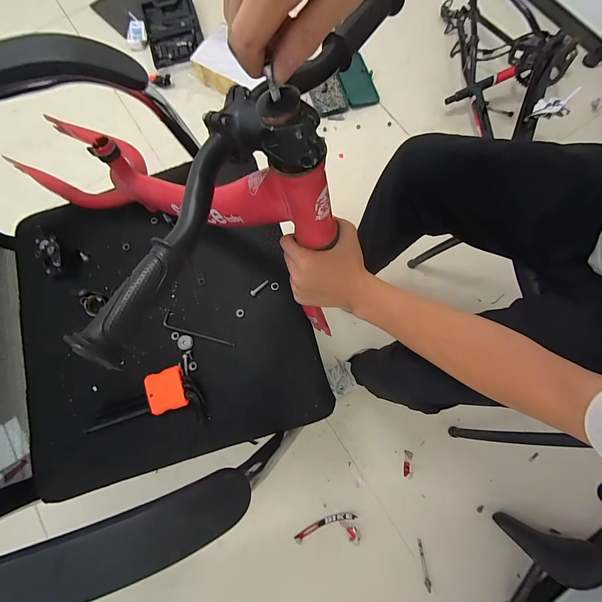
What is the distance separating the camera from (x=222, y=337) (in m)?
0.434

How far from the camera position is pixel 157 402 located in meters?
0.397

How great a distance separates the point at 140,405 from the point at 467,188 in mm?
594

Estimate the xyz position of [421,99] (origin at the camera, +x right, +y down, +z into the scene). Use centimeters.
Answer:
(52.1, -87.5, 125.0)

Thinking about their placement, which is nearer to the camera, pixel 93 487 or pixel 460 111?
pixel 93 487

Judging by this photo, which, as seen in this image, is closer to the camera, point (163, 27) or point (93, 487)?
point (93, 487)

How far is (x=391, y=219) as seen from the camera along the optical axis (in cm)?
55.7

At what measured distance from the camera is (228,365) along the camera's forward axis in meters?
0.423

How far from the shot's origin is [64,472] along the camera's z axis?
0.428 metres

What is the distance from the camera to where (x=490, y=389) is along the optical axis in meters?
0.307

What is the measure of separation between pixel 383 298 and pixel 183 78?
1259 mm

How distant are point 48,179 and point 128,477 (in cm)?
47.4

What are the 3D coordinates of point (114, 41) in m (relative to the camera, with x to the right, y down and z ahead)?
(-0.781, -1.083, 1.207)

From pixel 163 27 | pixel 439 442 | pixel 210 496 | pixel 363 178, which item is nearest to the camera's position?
pixel 210 496

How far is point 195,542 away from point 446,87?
1.642 metres

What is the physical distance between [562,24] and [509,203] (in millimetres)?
1253

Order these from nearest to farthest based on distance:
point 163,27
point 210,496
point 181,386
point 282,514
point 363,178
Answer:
point 210,496, point 181,386, point 282,514, point 363,178, point 163,27

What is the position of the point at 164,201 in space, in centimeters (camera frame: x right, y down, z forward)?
(-19.8, -14.4, 41.8)

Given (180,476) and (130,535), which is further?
(180,476)

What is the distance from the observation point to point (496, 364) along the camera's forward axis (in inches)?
11.55

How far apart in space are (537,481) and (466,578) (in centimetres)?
31.0

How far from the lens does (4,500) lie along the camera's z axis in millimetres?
381

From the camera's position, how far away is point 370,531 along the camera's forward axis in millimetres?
761
